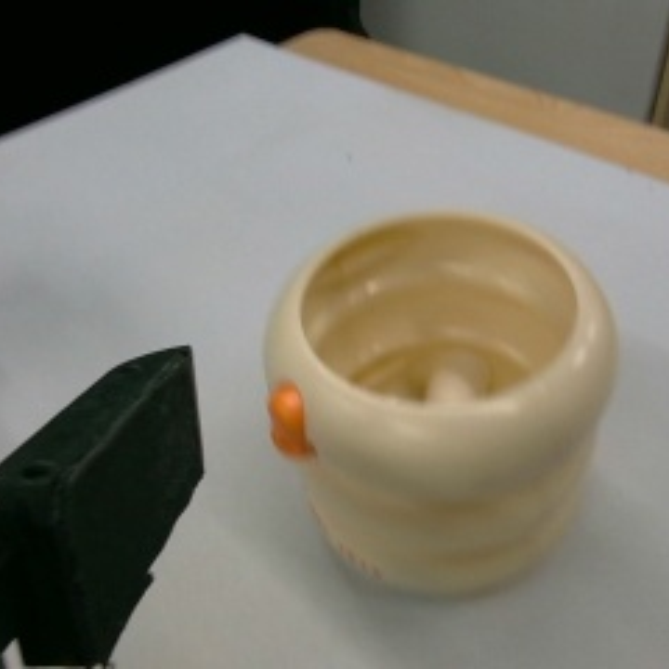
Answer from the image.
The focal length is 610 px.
Prompt: What is the distance between the camera and the cup at pixel (441,333)? A rough figure will do.
Response: 0.23 m.

Prompt: What does the cup at pixel (441,333) measure across? A rough figure will do.
Response: 0.09 m.

